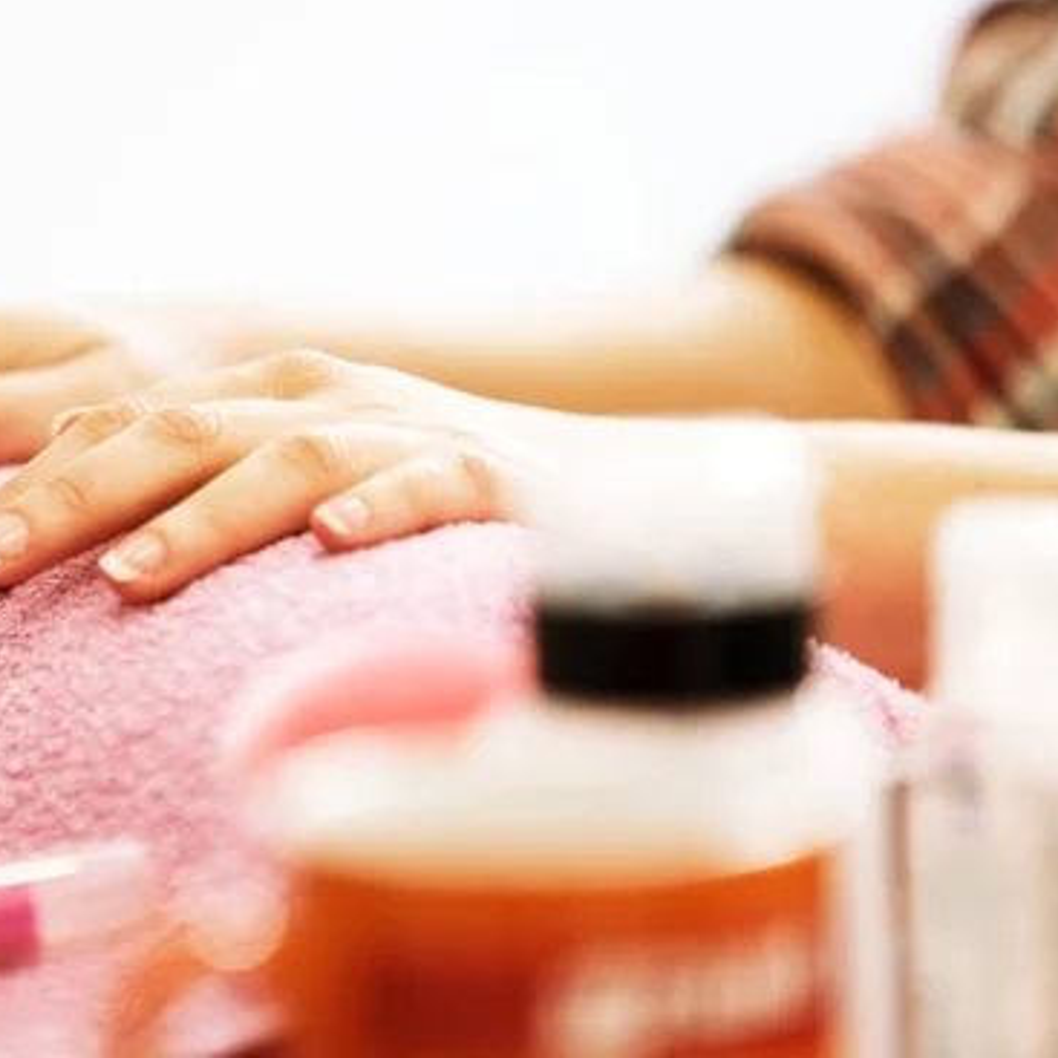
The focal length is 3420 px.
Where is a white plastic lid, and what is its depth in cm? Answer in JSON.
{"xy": [681, 517], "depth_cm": 39.3}
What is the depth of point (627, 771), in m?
0.39
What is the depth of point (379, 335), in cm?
79.0
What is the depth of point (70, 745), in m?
0.51
